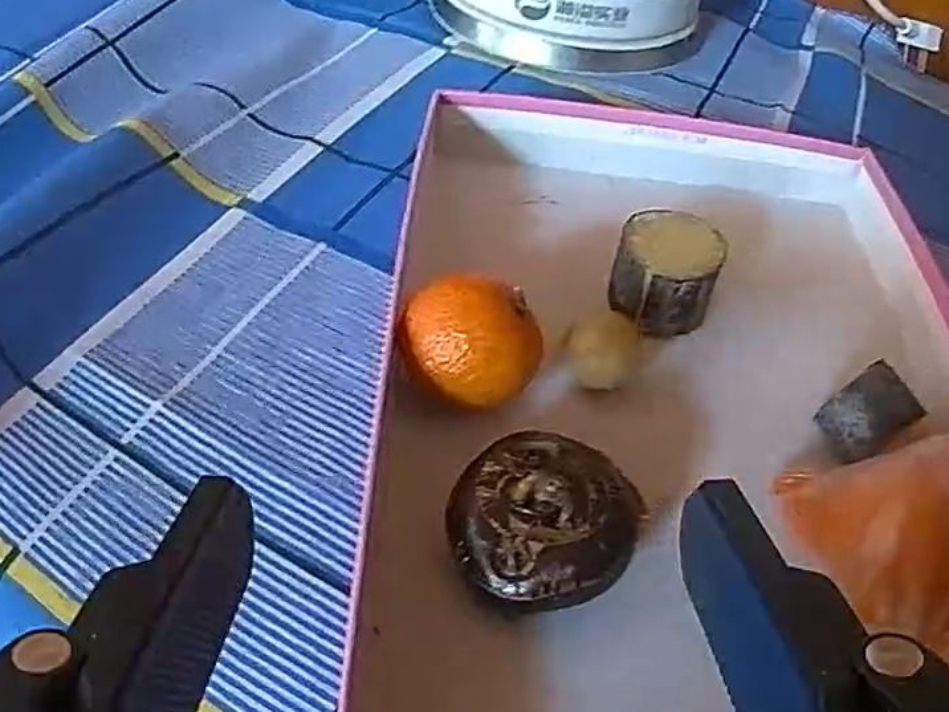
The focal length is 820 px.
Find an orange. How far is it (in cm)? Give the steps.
Position in the image: (473, 341)
Edge pixels: (440, 277), (503, 402)
Apparent span = √((503 − 440)² + (402 − 277)²) = 140 px
Real span ≈ 3.8 cm
Distance from the camera = focal length × real span / apparent span = 820 × 3.8 / 140 = 22.3 cm
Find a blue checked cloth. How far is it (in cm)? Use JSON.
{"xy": [142, 244], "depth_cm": 27.6}
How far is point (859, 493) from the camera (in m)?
0.18
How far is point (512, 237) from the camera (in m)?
0.29
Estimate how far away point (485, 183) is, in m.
0.32
